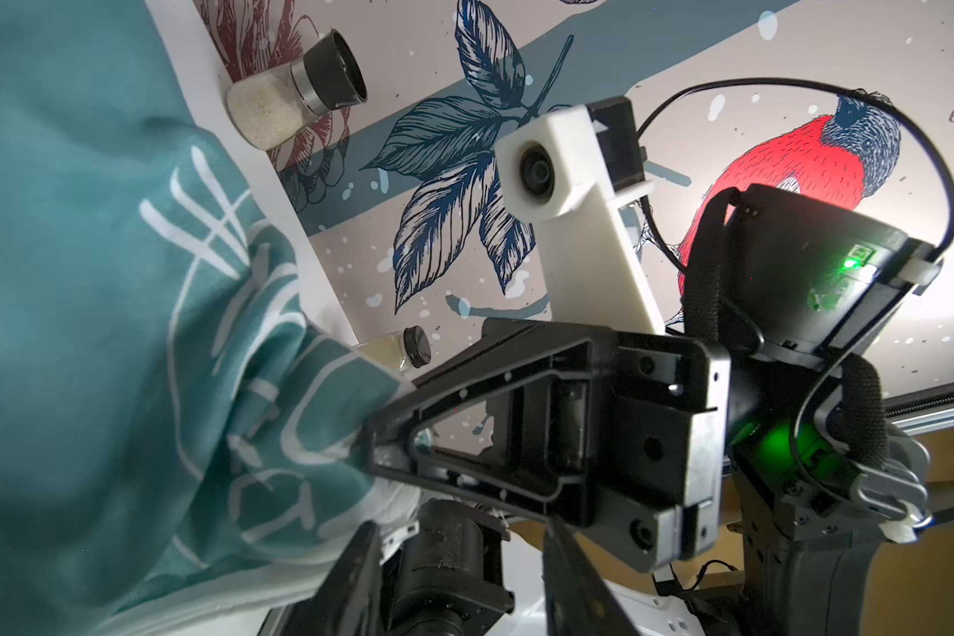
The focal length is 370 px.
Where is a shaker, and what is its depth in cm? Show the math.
Pixel: (276, 108)
Edges: (236, 127), (356, 61)
Size in the image = sqrt((356 - 236)^2 + (127 - 61)^2) = 137 px
Physical size ≈ 13.8 cm
Distance from the camera = focal length * physical size / size in the image = 370 * 13.8 / 137 = 37.3 cm
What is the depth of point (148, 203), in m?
0.101
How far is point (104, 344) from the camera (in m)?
0.095
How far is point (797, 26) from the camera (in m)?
0.380
